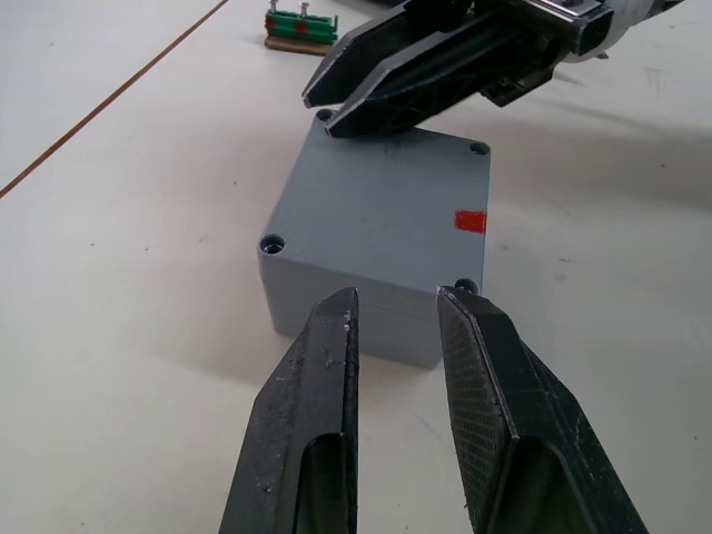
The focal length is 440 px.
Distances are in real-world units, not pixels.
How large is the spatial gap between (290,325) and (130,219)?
0.097 meters

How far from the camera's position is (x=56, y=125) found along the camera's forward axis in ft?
0.764

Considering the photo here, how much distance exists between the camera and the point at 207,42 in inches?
11.23

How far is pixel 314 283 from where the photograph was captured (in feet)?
0.462

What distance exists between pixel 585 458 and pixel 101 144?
0.832 feet

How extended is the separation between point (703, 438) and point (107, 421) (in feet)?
0.741

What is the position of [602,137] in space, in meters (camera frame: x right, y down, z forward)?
(0.154, -0.080, 0.269)

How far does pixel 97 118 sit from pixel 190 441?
7.37 inches

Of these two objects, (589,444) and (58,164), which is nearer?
(589,444)

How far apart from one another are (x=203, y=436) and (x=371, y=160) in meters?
0.115

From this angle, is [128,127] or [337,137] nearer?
[337,137]

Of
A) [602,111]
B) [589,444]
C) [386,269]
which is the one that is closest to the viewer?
[589,444]

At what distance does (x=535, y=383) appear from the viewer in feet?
0.216

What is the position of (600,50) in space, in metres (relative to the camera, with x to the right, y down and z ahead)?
(0.089, -0.078, 0.156)

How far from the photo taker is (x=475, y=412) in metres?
0.071

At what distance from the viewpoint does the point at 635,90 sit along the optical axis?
30.3 centimetres

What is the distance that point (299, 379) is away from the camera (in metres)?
0.067

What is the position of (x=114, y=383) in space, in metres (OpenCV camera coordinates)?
(-0.089, 0.044, 0.160)

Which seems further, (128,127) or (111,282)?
(128,127)

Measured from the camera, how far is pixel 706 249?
0.225 metres

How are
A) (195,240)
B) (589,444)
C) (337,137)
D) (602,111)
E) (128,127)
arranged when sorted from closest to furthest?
(589,444) < (337,137) < (195,240) < (128,127) < (602,111)

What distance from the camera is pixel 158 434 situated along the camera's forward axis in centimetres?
15.2

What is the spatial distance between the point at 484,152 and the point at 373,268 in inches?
2.80
